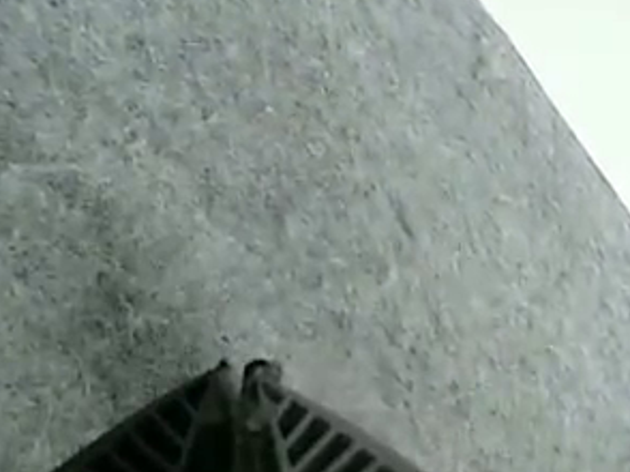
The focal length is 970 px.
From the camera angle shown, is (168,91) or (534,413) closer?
(168,91)

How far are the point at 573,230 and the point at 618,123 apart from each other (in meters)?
0.069

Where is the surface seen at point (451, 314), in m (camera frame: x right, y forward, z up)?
(0.049, 0.351, -0.028)

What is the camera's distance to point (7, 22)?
0.781 ft

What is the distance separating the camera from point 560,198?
45.9 cm

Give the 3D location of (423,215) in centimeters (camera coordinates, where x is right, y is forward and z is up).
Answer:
(4.0, 36.0, 0.7)

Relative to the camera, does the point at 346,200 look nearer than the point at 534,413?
Yes

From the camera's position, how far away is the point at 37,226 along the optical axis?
22.3 cm

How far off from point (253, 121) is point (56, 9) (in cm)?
7.2

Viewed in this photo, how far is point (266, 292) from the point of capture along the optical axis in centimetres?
27.8

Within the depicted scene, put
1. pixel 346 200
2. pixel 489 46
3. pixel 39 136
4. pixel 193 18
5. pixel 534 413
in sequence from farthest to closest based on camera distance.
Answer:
pixel 489 46 → pixel 534 413 → pixel 346 200 → pixel 193 18 → pixel 39 136

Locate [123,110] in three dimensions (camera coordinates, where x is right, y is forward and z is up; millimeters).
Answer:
(-52, 259, 34)

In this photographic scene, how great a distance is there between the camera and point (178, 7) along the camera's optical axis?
0.293 metres

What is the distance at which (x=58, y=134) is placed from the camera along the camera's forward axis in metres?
0.238

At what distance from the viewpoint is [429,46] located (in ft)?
1.342

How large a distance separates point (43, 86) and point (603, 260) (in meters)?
0.314

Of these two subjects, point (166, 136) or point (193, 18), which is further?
point (193, 18)

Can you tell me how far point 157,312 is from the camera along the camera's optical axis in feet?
0.796

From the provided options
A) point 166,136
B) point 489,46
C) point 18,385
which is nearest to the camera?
point 18,385

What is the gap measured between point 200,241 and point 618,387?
0.249 metres

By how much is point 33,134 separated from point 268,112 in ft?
0.310

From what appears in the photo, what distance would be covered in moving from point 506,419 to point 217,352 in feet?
0.474

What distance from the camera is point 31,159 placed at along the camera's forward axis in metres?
0.228
